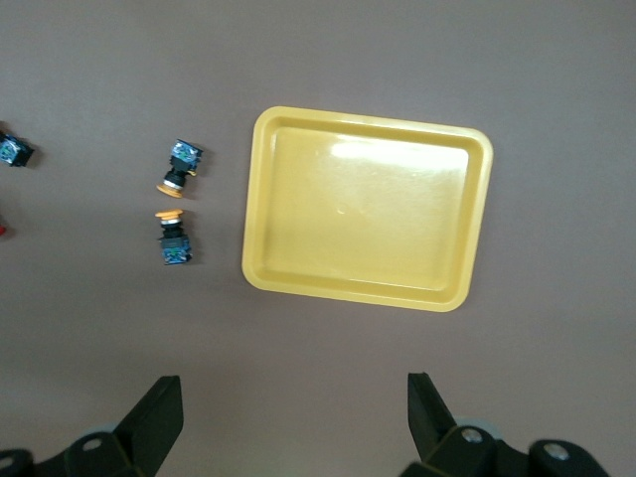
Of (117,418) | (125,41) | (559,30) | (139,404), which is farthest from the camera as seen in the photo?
(117,418)

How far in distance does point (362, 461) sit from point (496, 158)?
0.522 metres

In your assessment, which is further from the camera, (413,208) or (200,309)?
(200,309)

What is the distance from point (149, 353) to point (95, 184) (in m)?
0.281

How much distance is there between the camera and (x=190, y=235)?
0.594 metres

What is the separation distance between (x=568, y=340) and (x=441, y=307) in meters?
0.209

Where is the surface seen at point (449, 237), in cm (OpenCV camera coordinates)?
(19.2, -0.5, 57.1)

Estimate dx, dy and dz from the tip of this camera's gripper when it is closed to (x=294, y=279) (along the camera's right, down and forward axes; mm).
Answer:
(-28, 0, 415)

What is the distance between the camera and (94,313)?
2.032 feet

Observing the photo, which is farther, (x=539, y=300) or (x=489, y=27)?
(x=539, y=300)

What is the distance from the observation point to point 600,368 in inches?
23.05

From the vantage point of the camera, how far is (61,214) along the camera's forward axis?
59.9cm

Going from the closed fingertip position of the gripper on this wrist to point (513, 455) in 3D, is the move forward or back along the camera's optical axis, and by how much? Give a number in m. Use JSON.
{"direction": "back", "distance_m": 0.061}

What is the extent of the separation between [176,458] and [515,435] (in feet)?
1.837

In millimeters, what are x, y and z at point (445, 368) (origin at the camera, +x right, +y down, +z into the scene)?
(196, 200, 599)

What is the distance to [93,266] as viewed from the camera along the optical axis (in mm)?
609

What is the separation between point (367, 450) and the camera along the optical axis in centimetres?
62.5

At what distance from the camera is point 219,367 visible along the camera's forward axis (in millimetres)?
620

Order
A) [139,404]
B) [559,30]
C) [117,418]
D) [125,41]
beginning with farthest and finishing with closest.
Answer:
[117,418] → [125,41] → [559,30] → [139,404]

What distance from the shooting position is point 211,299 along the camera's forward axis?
60.5 cm

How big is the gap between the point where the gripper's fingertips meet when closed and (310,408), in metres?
0.504

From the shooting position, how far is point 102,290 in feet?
2.012

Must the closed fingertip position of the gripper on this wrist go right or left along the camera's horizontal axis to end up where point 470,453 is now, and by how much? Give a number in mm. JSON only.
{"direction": "right", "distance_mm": 49}

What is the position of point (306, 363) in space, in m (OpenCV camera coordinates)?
(-0.022, 0.195, 0.610)

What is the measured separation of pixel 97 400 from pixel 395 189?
598 mm

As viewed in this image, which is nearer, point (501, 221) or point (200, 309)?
point (501, 221)

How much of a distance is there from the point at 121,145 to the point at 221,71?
7.44 inches
